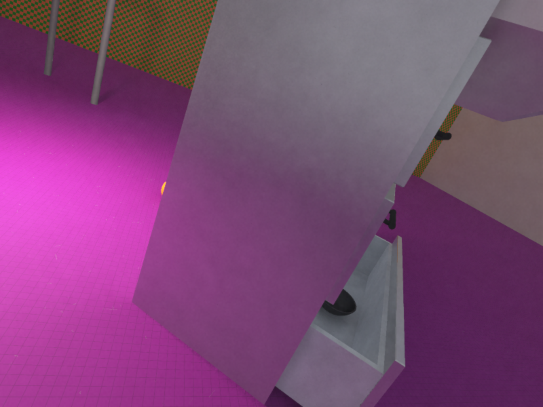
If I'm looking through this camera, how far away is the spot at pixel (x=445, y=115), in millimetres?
It's 267 millimeters away.
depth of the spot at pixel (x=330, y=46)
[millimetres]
274 millimeters.
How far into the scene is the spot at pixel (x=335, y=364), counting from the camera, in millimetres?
Looks like 361 millimeters.
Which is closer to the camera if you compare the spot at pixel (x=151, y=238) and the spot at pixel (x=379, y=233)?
Looks like the spot at pixel (x=151, y=238).
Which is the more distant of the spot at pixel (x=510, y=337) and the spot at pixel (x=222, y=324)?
I'd go with the spot at pixel (x=510, y=337).
